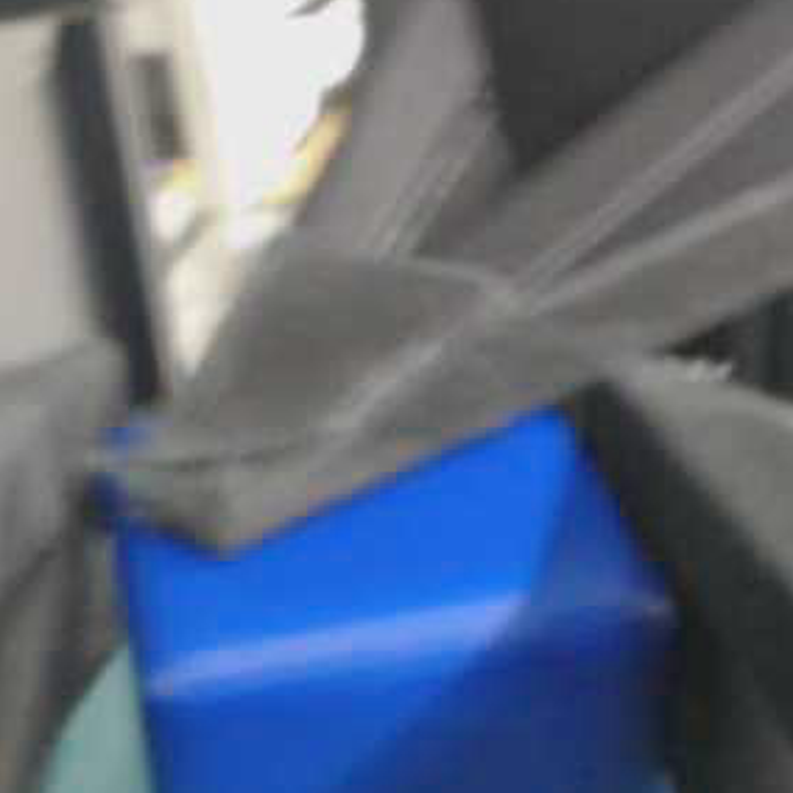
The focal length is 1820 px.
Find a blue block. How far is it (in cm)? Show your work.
Pixel: (397, 744)
Opposite edges: (147, 735), (667, 660)
Span in pixels = √((667 - 147)² + (735 - 660)²) = 525 px
Real span ≈ 3.9 cm
Distance from the camera = focal length × real span / span in pixels = 1820 × 3.9 / 525 = 13.5 cm
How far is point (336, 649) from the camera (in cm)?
13.4
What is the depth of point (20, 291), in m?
0.664
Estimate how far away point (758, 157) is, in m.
0.160
